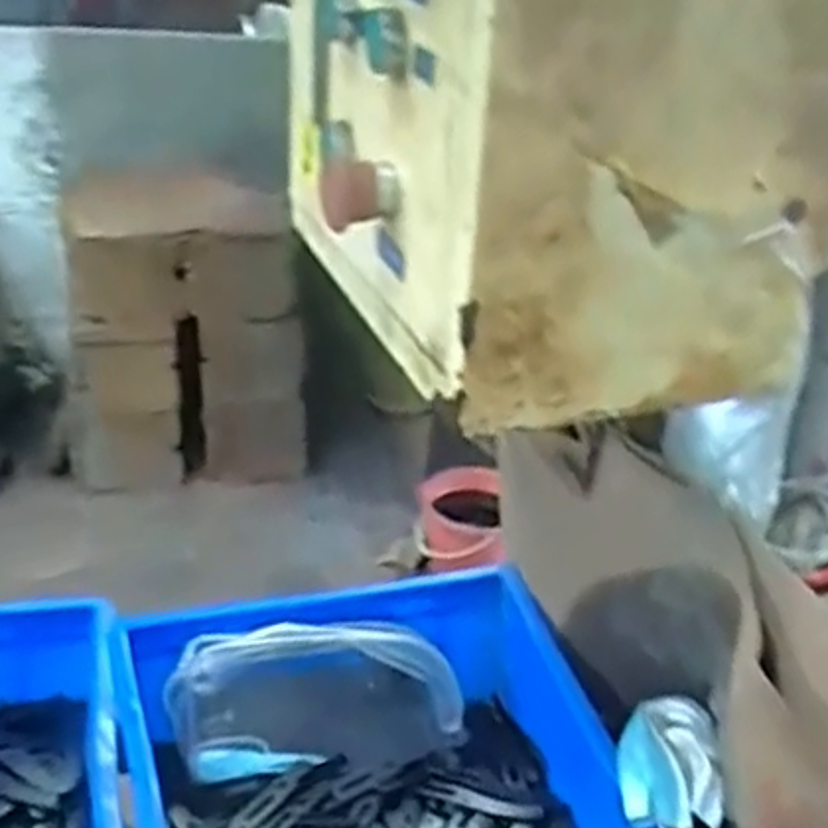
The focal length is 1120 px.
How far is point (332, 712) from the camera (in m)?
0.791
